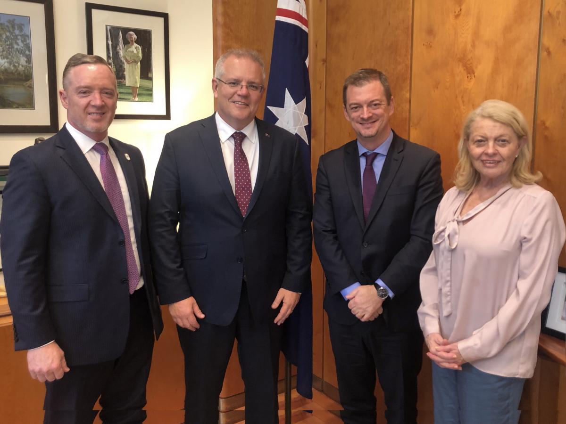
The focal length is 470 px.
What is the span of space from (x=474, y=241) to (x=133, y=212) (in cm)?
117

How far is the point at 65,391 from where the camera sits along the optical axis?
1577 mm

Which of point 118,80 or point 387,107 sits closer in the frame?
point 387,107

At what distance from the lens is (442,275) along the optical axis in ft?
5.26

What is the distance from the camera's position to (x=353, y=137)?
2.73 metres

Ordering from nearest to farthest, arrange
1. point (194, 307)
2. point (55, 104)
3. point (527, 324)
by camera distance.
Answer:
point (527, 324)
point (194, 307)
point (55, 104)

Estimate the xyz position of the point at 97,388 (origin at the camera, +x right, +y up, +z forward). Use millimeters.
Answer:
(-655, -627, 1658)

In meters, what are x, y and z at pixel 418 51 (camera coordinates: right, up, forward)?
(0.67, 0.80, 2.33)

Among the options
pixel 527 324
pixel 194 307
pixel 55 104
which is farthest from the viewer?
pixel 55 104

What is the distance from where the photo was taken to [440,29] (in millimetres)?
2217

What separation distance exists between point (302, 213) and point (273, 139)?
323 millimetres

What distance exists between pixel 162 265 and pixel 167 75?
1.56 m

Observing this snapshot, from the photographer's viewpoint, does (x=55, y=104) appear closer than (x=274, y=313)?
No

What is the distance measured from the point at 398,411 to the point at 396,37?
1799 millimetres

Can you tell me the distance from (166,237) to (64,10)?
5.10ft

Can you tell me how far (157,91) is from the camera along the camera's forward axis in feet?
9.42

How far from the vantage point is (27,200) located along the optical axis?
143cm

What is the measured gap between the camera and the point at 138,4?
108 inches

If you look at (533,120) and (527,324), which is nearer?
(527,324)

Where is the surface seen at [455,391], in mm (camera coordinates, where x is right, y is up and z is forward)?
(585, -608, 1587)

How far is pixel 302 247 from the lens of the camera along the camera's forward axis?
75.0 inches

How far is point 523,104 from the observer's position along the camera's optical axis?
6.31 ft

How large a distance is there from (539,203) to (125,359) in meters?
1.51
